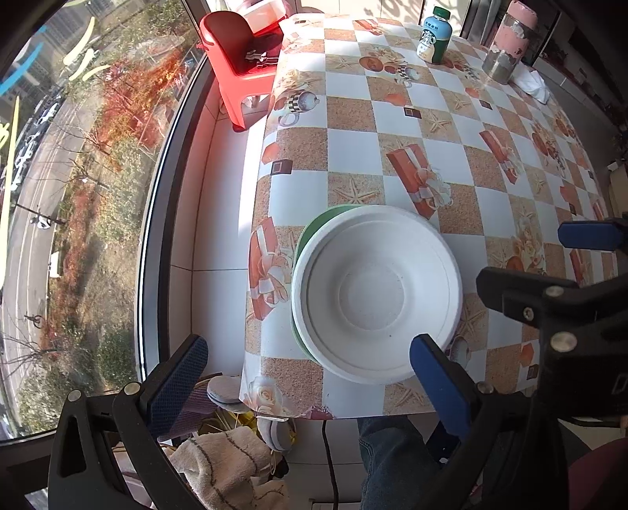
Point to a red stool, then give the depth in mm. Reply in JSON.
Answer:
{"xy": [243, 66], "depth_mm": 629}

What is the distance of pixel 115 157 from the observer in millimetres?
530

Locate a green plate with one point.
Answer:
(309, 232)

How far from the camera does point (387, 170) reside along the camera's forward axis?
24.6 cm

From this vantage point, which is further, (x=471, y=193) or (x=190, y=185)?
(x=190, y=185)

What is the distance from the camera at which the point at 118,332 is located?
54.8 centimetres

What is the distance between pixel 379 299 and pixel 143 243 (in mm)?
674

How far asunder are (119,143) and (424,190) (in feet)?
2.853

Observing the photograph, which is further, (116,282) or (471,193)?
(116,282)

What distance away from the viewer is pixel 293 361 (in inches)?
8.63

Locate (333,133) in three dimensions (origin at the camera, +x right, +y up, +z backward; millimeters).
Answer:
(29, 162, -259)

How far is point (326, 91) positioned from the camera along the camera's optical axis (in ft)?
0.893

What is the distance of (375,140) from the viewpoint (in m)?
0.254

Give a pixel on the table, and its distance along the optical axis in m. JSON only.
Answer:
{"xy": [353, 149], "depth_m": 0.254}

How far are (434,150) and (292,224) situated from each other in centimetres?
20.2

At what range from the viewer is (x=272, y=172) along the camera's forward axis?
25.3cm

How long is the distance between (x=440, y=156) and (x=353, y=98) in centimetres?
14.2

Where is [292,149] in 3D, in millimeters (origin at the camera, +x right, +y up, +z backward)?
(-19, 138, -257)

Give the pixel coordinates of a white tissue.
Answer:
[531,84]

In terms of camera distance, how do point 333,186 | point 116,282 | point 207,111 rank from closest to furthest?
point 333,186, point 116,282, point 207,111

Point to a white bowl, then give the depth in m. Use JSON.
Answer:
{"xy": [376, 294], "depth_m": 0.217}

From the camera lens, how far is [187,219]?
2.639 feet

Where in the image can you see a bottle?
[433, 35]
